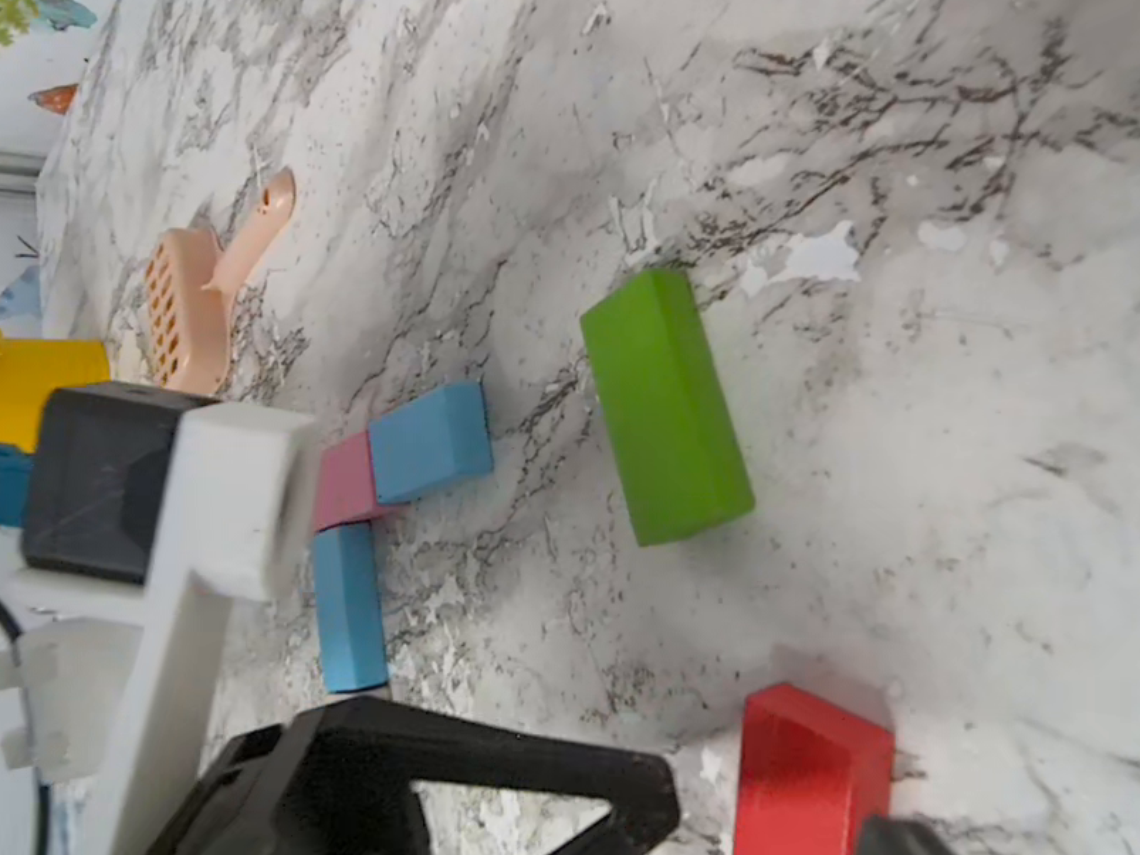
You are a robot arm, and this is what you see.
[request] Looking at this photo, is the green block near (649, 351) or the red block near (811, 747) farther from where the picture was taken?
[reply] The green block
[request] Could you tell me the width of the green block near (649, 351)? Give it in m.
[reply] 0.031 metres
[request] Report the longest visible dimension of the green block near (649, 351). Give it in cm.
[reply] 6.1 centimetres
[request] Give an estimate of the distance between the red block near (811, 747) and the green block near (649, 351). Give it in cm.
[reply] 9.1 centimetres
